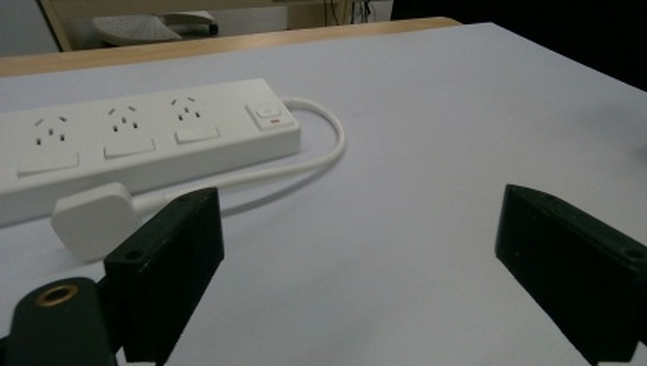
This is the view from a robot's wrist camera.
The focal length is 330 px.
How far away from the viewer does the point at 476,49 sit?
approx. 0.504 m

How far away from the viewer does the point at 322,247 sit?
approx. 0.212 m

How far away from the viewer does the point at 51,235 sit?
approx. 0.196 m

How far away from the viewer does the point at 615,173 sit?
approx. 0.309 m

